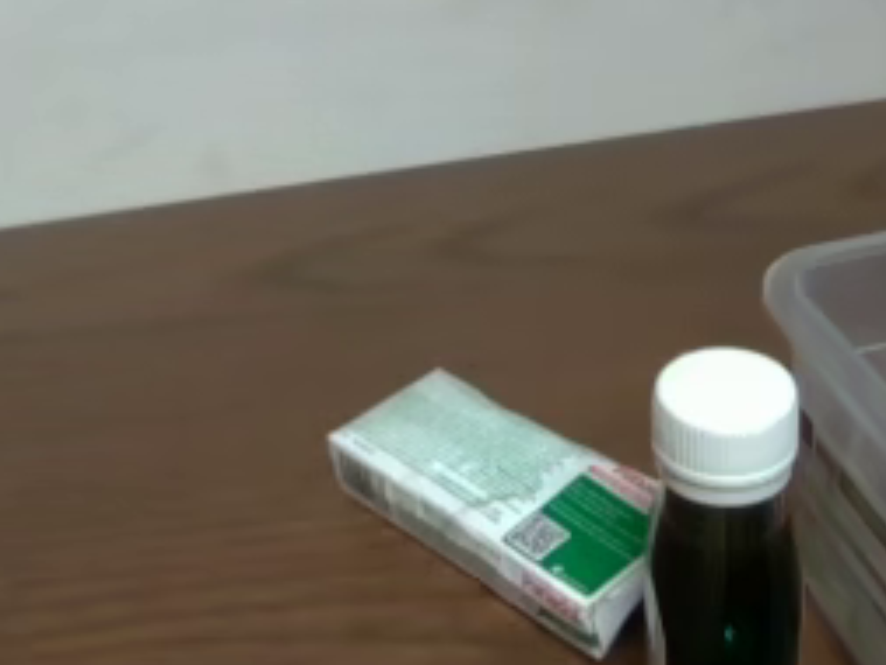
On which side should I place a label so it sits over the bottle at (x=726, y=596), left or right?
right

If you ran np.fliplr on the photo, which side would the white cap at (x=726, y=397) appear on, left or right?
left

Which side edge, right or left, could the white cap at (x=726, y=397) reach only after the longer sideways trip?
left

